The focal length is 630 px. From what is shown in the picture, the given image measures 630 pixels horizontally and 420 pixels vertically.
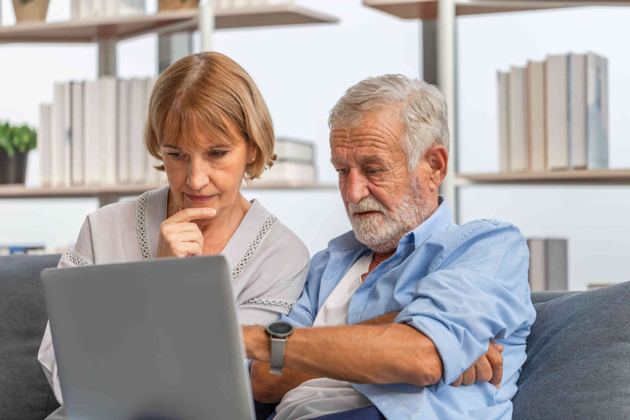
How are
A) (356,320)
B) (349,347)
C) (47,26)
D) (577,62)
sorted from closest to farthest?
(349,347), (356,320), (577,62), (47,26)

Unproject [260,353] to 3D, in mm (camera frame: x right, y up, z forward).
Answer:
(-87, -231, 1020)

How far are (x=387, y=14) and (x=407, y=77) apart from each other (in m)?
1.03

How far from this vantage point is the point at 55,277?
3.06 feet

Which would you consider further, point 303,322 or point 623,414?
point 303,322

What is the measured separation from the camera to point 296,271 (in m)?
1.44

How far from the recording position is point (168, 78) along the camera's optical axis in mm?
1384

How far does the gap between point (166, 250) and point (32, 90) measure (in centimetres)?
226

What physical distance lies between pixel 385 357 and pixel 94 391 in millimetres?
456

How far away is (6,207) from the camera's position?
3.14m

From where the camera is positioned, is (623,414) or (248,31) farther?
(248,31)

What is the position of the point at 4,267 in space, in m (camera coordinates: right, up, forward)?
(-0.79, -0.15, 1.61)

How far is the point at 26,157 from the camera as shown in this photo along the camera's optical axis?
8.71 ft

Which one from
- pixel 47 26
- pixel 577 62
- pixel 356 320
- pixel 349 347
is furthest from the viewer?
pixel 47 26

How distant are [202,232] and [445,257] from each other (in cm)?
60

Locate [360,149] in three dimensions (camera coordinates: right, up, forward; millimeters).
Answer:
(96, 127, 1338)

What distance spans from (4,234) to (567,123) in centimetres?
264

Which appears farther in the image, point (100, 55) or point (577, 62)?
point (100, 55)

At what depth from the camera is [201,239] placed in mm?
1312

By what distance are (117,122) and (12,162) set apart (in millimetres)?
530

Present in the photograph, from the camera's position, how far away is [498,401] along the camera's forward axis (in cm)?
119

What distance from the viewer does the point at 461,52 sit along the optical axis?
2529 mm

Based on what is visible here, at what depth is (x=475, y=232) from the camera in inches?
46.7
